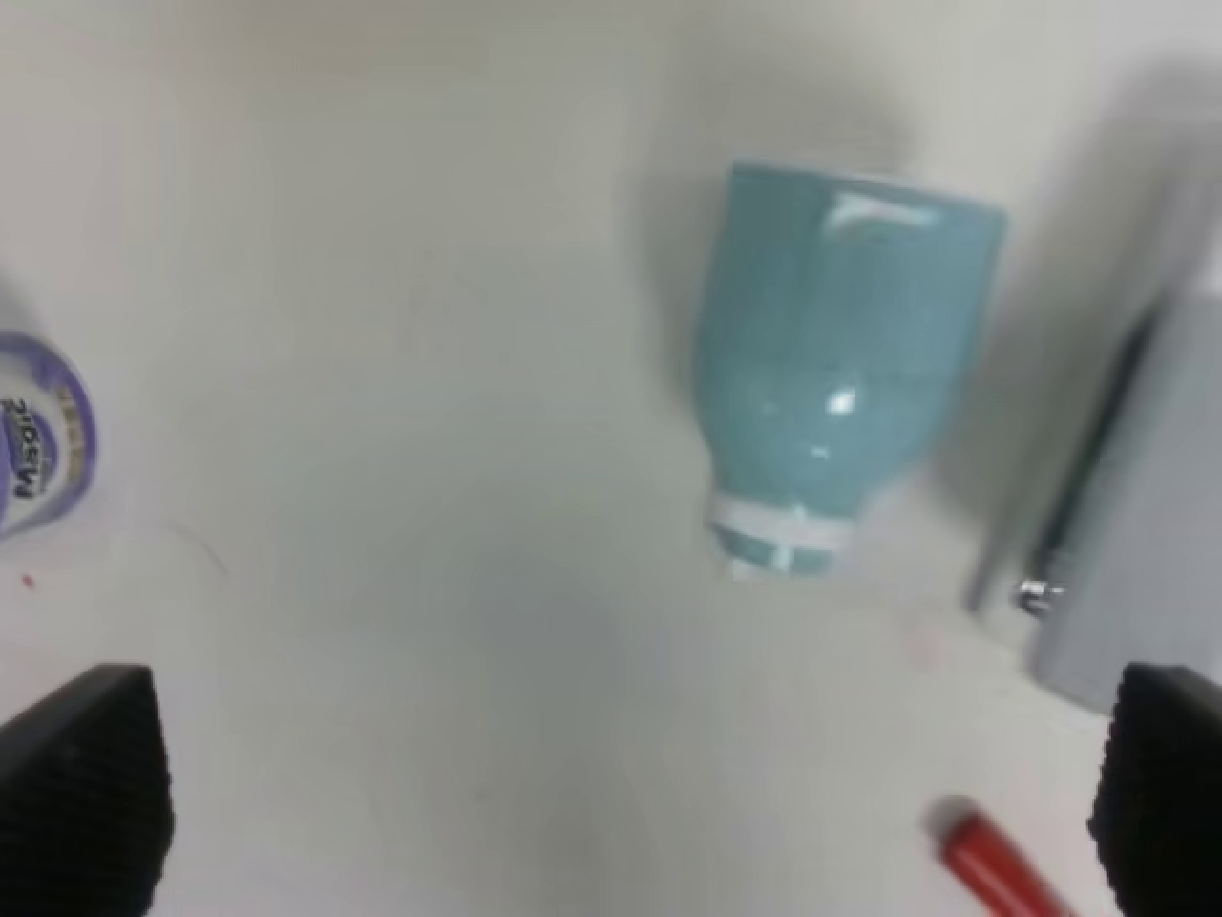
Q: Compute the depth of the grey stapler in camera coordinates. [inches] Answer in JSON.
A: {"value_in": 9.0}
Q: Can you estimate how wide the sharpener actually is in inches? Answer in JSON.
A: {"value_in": 2.1}
